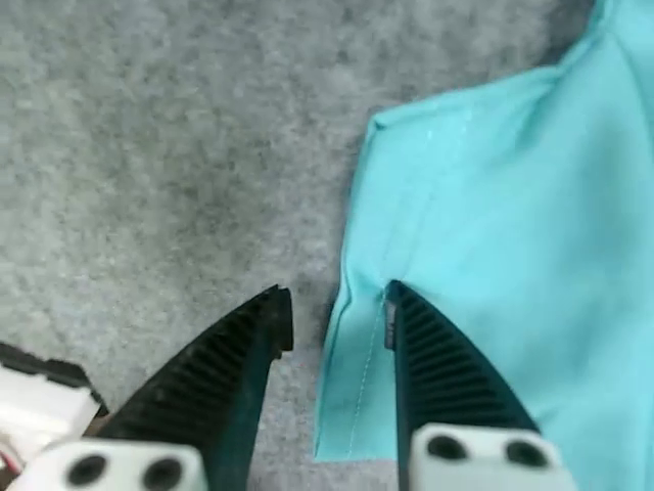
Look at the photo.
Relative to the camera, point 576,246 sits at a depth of 0.108 m.
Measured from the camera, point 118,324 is 0.144 m away.
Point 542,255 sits 0.111 m from the camera.
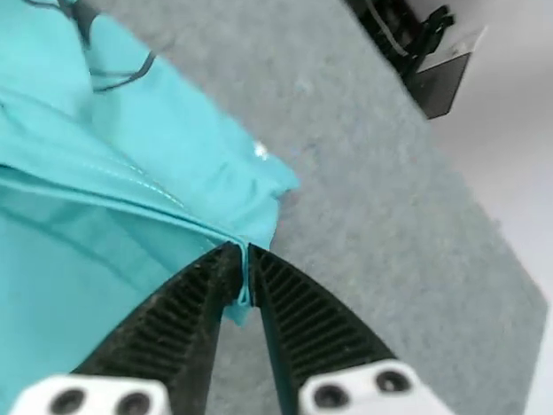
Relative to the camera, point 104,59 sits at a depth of 0.262 m.
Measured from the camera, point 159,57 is 0.281 m away.
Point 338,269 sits 0.341 m from the camera.
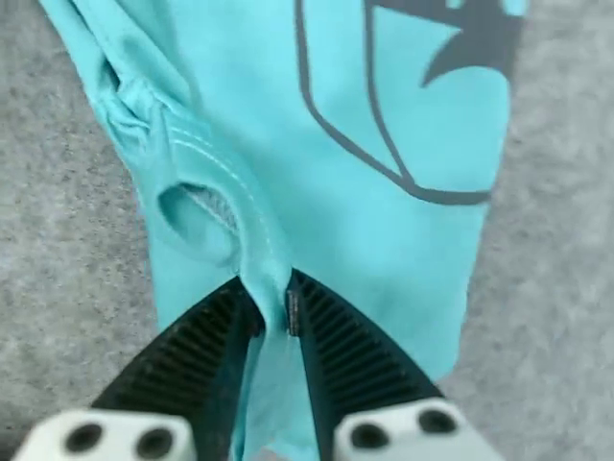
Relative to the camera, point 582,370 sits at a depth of 0.202 m.
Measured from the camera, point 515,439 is 0.221 m away.
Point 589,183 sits 0.168 m from the camera.
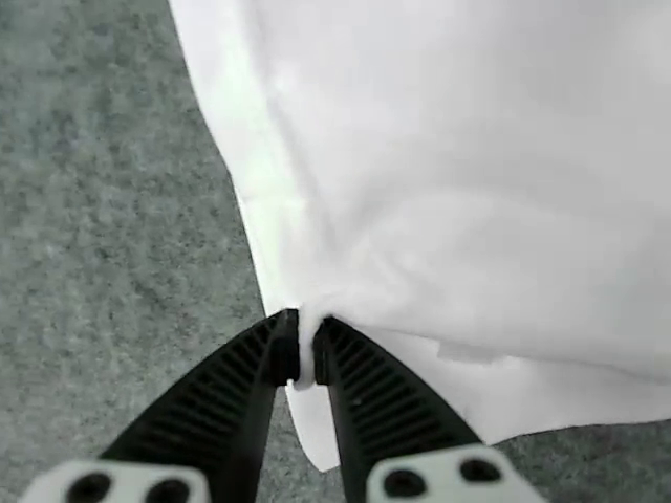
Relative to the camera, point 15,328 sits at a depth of 0.156 m.
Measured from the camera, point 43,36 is 0.135 m away.
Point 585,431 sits 0.145 m from the camera.
